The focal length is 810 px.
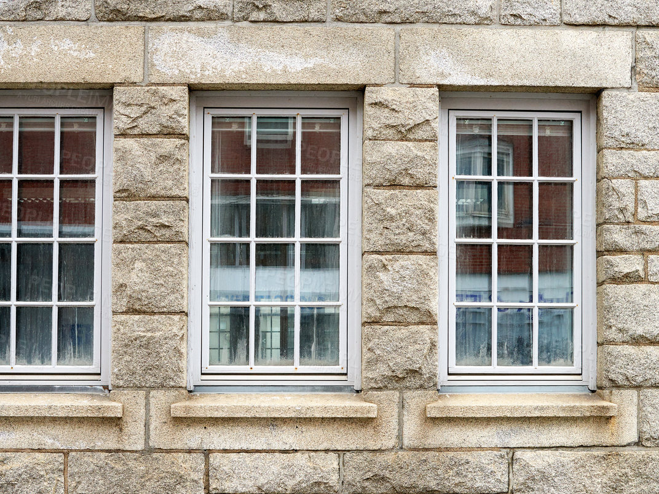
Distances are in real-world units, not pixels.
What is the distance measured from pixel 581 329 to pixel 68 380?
3071mm

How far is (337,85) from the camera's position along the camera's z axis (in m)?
4.76

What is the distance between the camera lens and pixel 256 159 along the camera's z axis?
16.1ft

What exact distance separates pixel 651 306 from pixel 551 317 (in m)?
0.59

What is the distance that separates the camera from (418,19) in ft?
15.4

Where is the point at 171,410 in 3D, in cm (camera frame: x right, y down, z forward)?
(-87, 91, 458)

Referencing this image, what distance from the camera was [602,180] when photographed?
4.66 meters

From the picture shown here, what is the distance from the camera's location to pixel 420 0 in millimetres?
4702

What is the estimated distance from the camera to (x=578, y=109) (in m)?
4.82

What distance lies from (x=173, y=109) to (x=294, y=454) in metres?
2.09

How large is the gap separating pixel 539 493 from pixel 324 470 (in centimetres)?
124

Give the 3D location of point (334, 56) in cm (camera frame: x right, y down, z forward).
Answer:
(3, -109, 470)

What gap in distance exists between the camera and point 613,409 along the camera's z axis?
178 inches

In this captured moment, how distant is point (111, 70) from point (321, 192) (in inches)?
54.3

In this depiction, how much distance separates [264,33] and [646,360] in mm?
2899

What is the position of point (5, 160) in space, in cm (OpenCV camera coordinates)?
(-192, -51, 501)

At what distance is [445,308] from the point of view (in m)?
4.81

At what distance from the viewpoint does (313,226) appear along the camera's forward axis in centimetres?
492
